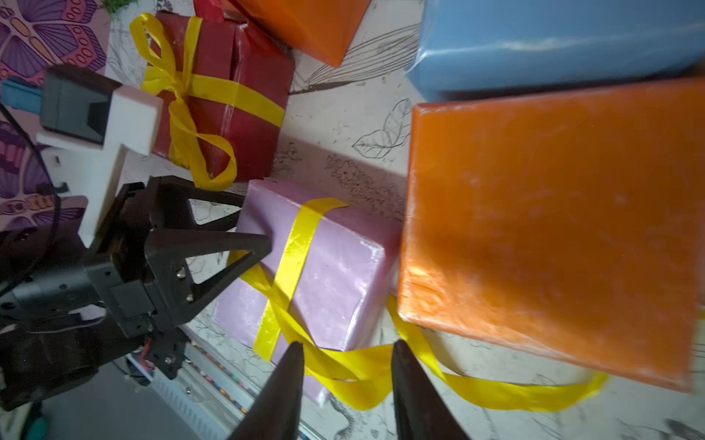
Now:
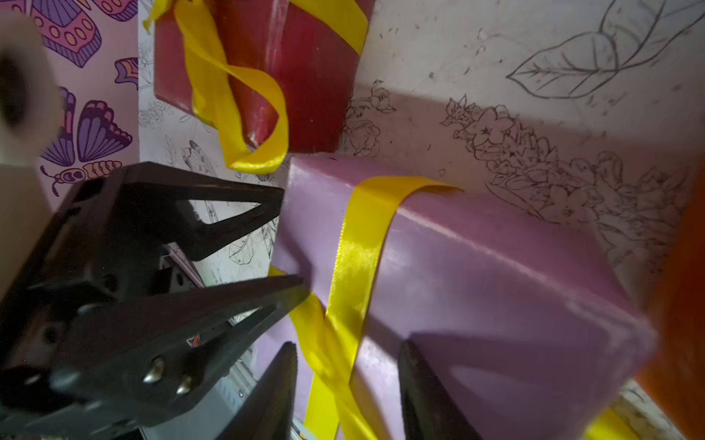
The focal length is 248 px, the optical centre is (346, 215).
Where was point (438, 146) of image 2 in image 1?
[324, 180]
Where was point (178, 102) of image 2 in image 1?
[156, 151]
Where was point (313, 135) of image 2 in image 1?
[253, 172]
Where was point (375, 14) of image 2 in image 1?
[288, 106]
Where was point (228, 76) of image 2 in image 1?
[198, 138]
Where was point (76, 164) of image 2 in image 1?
[19, 196]
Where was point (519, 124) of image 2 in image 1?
[359, 170]
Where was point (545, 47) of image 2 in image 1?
[365, 134]
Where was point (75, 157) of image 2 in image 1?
[20, 189]
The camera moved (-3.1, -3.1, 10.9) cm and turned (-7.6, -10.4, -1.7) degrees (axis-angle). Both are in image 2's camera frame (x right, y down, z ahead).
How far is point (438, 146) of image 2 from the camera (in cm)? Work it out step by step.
In image 1: (324, 180)
Lens distortion: small
With the camera's turn undone = (324, 180) rotated by (7.6, 10.4, 1.7) degrees = (371, 145)
Disparity in x = 371 − 438 = -67 px
Pixels from centre = 371 − 346 = 25 px
Depth = (focal length × move right − pixels from centre × move ahead) ÷ disparity = (248 × (-3.1) − 25 × 10.9) ÷ (-67) = (-768.8 − 272.5) ÷ (-67) = -1041.3 ÷ (-67) = 15.5 cm
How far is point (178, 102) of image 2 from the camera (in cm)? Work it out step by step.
In image 1: (156, 151)
Lens distortion: small, but non-square pixels can throw off triangulation
Estimated depth ≈ 17.2 cm
